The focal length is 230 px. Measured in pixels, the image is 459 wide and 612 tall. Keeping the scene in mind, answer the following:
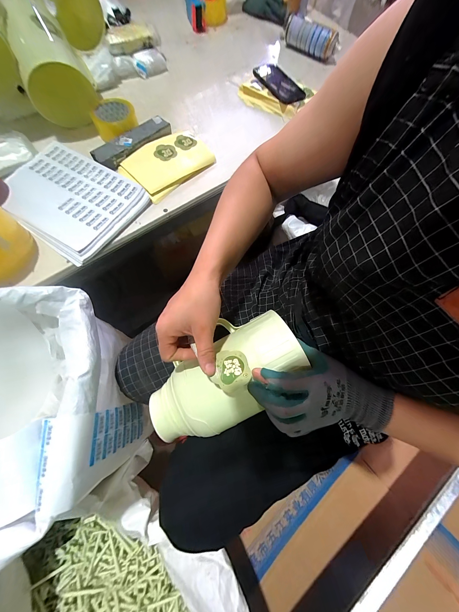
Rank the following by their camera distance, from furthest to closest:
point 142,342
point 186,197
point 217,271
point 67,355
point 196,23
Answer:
point 196,23 > point 186,197 > point 142,342 > point 67,355 > point 217,271

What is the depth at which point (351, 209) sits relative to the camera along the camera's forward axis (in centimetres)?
22.9

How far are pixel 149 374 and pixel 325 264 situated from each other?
0.335 metres

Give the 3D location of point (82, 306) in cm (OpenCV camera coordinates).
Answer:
(-24.6, 0.1, 37.7)

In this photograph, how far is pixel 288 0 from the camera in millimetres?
719

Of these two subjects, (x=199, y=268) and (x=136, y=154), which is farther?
(x=136, y=154)

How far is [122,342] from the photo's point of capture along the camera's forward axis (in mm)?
493

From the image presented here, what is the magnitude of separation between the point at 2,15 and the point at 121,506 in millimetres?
1142

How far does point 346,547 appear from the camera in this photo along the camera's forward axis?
0.683 meters

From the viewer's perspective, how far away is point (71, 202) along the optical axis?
0.485 m

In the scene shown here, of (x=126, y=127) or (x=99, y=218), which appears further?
(x=126, y=127)

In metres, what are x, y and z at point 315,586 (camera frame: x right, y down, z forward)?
(0.245, 0.801, 0.644)

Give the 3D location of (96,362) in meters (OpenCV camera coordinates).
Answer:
(-0.210, 0.090, 0.355)

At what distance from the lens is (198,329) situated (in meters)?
0.284

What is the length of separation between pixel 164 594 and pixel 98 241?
0.908 meters

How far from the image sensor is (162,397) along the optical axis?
36.9 centimetres

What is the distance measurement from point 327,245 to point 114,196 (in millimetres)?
465

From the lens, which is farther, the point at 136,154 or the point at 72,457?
the point at 136,154

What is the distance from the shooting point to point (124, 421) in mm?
414

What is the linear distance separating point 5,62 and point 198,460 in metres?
1.032

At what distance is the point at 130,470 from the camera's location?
0.534 meters

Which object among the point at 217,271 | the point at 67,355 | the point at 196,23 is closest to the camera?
the point at 217,271

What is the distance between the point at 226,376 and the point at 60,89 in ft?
2.469
